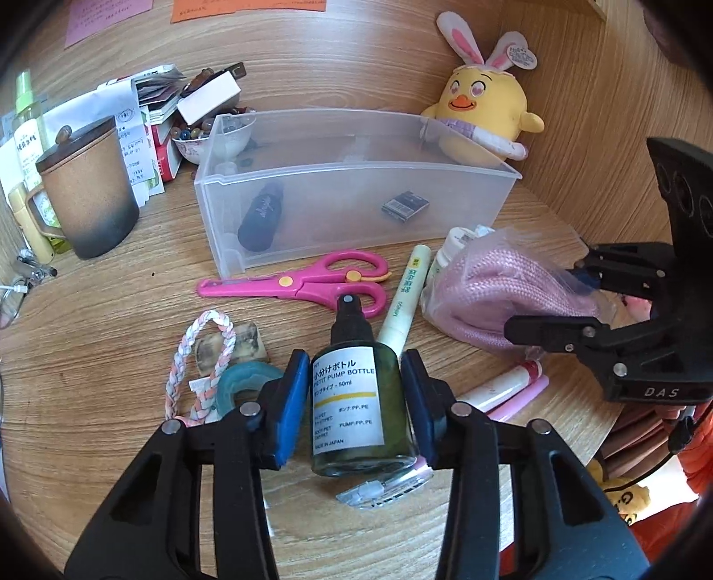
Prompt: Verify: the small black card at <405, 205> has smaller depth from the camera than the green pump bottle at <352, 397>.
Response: no

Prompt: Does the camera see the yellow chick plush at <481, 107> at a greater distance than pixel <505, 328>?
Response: yes

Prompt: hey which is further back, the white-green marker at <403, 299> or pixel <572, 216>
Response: pixel <572, 216>

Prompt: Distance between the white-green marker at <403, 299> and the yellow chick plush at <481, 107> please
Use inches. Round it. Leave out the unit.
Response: 13

